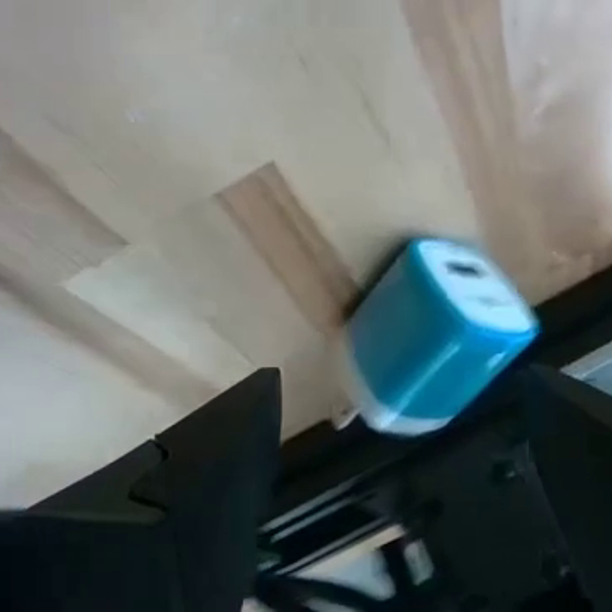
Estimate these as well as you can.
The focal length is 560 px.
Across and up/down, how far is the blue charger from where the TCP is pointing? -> Jog 0.6 centimetres to the right and 1.2 centimetres up.
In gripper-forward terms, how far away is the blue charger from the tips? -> Still 0.9 centimetres.
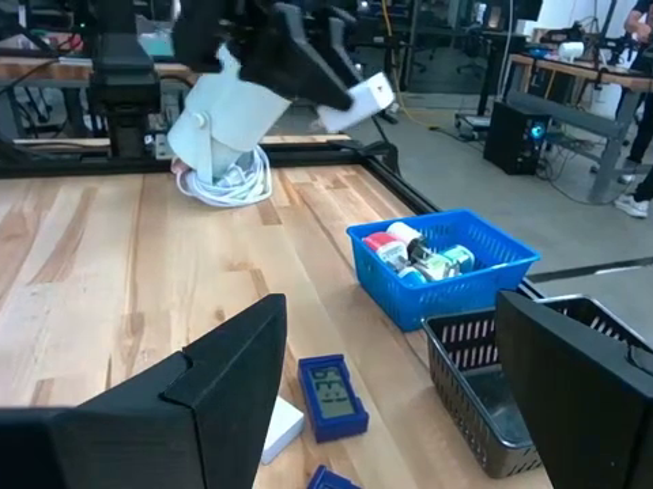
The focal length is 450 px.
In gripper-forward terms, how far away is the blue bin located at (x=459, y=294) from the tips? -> Still 24.6 centimetres.
